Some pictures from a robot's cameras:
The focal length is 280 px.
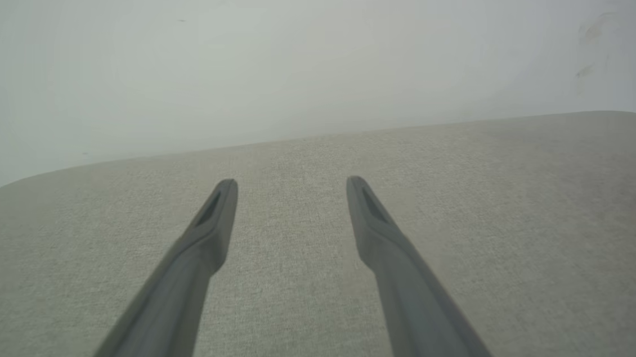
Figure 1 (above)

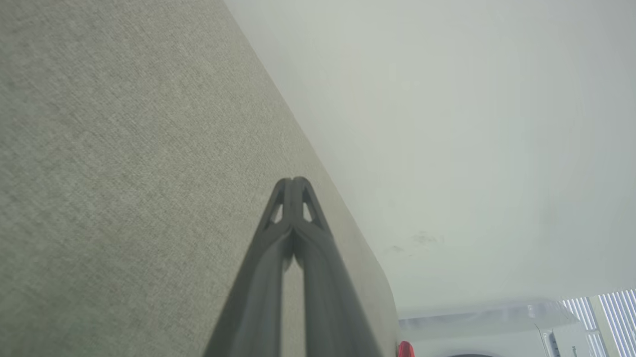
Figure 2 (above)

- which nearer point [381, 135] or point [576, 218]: point [381, 135]
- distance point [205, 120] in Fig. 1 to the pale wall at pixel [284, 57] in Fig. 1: 8.1 in
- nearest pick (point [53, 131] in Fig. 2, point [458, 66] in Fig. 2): point [53, 131] in Fig. 2
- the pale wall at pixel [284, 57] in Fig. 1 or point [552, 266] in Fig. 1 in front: point [552, 266] in Fig. 1
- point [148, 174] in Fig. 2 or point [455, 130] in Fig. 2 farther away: point [455, 130] in Fig. 2
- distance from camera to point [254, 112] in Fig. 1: 21.8 in
